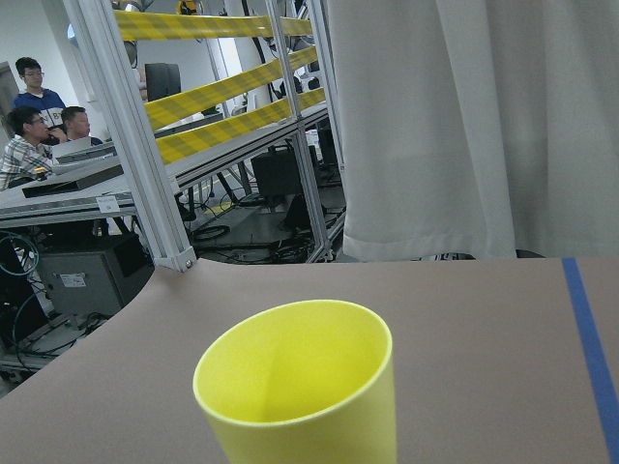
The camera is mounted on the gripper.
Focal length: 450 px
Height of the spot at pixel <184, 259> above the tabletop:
1 in
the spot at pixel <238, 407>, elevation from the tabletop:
2 in
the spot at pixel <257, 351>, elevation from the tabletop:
3 in
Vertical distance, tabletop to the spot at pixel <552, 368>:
0 in
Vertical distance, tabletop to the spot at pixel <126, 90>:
8 in
